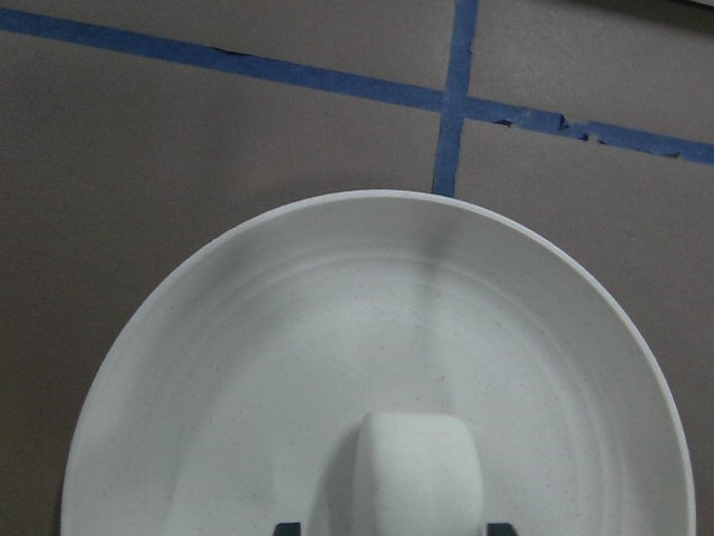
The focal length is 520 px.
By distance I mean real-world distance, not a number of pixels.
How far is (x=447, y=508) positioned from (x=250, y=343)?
8.5 cm

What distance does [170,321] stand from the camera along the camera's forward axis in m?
0.173

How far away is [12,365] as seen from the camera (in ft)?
0.606

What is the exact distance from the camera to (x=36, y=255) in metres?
0.192

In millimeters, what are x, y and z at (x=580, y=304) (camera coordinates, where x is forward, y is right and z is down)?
(184, 79, 12)

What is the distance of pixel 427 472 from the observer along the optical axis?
0.158 meters

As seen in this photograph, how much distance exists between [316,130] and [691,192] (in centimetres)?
16.1

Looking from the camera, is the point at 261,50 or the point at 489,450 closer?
the point at 489,450

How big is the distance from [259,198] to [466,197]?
0.083 meters

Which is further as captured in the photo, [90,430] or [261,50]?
[261,50]

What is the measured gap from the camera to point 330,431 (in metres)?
0.186

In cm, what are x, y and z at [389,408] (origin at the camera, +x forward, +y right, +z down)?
(18.9, 1.2, 5.0)

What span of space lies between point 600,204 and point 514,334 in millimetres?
69

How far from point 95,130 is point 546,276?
180 millimetres

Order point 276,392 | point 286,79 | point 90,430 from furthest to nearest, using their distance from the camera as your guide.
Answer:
point 286,79
point 276,392
point 90,430

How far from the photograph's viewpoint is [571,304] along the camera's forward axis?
0.609ft

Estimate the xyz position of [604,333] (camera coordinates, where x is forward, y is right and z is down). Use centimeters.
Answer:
(18.4, 8.7, 2.2)

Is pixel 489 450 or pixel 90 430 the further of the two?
pixel 489 450

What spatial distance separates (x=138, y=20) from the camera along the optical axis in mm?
212

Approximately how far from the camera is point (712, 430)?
7.94 inches

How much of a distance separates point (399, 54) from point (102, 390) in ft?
0.565

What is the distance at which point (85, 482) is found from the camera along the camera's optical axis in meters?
0.160

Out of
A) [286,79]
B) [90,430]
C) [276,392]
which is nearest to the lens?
[90,430]
